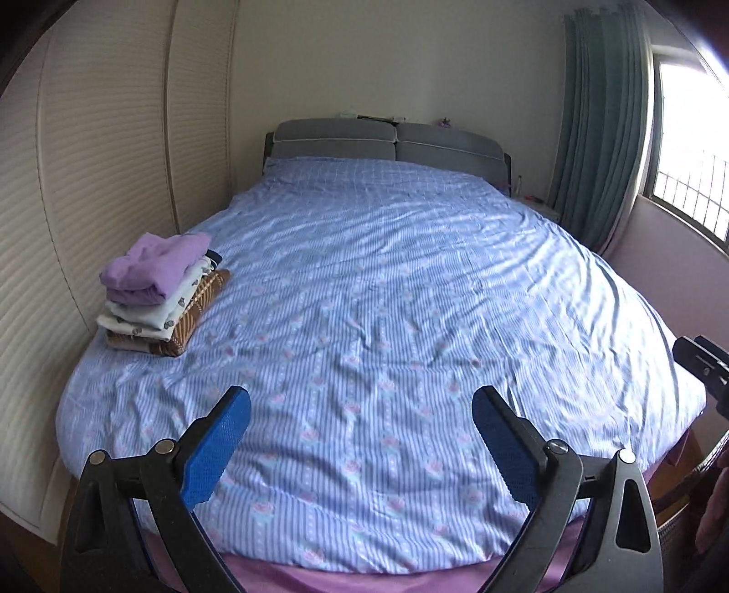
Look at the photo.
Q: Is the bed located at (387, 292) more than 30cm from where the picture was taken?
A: Yes
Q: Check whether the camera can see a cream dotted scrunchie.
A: No
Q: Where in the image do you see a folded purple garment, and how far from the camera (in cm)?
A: (154, 263), 36.1cm
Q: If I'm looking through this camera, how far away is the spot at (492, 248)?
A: Approx. 77.2cm
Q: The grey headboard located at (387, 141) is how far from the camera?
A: Approx. 173.8cm
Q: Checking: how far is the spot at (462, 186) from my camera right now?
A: Approx. 146.4cm
